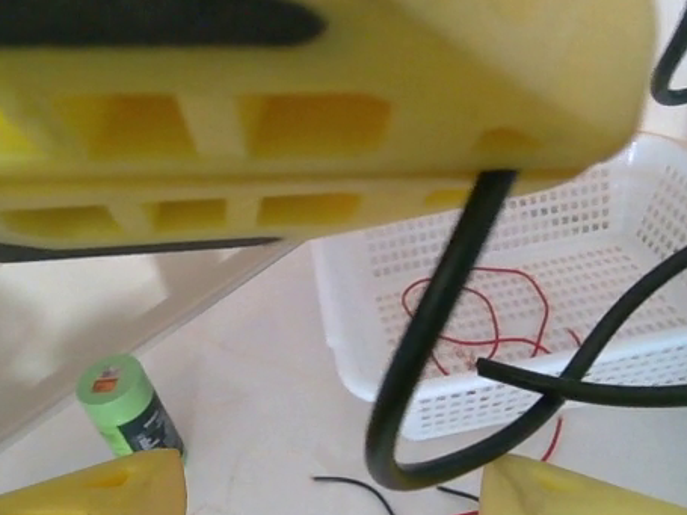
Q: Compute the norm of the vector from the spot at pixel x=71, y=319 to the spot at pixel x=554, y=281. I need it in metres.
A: Just about 0.492 metres.
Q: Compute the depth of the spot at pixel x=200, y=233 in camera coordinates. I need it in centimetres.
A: About 6.4 centimetres.
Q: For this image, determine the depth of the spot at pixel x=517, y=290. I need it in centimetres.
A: I'd say 57.7 centimetres.
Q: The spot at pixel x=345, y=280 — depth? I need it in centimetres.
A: Depth: 52.8 centimetres.
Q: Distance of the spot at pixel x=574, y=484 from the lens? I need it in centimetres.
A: Approximately 8.0 centimetres.
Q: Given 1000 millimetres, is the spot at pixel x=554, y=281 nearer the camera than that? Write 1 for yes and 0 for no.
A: 1
